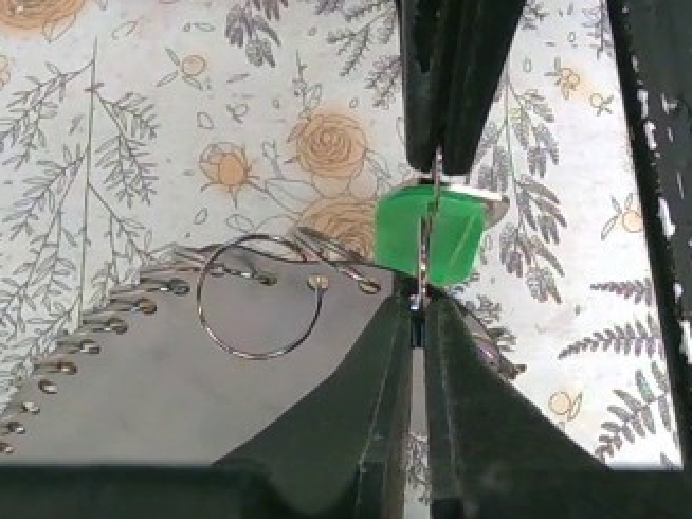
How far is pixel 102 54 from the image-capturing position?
0.326 meters

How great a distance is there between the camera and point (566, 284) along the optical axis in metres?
0.282

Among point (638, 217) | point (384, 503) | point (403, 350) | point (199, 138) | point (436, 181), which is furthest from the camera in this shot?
point (199, 138)

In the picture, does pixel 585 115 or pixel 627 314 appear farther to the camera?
pixel 585 115

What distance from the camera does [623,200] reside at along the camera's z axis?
0.959 feet

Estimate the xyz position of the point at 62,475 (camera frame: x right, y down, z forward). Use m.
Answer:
(-0.012, 0.009, 0.037)

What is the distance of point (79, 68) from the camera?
0.324 metres

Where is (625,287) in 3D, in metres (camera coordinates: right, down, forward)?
(0.098, 0.010, 0.281)

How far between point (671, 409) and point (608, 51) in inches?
5.59

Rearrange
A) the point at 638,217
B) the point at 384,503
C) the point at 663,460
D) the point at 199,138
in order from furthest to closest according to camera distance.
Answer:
the point at 199,138 → the point at 638,217 → the point at 663,460 → the point at 384,503

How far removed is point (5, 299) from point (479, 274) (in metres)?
0.161

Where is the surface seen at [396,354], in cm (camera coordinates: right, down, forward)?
(0.7, 1.3, 11.5)

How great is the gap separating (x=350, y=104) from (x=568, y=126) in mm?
83

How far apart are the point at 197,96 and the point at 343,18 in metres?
0.066

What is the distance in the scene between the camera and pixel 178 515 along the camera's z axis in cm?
3.5

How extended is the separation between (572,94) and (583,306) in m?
0.086

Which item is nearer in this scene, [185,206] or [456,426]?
[456,426]

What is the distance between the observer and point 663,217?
0.948 feet

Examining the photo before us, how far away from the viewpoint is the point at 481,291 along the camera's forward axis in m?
0.283

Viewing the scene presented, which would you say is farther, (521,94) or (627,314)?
(521,94)

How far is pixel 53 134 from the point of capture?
31.4cm

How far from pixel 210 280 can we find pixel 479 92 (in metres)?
0.061

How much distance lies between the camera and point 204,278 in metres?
0.156
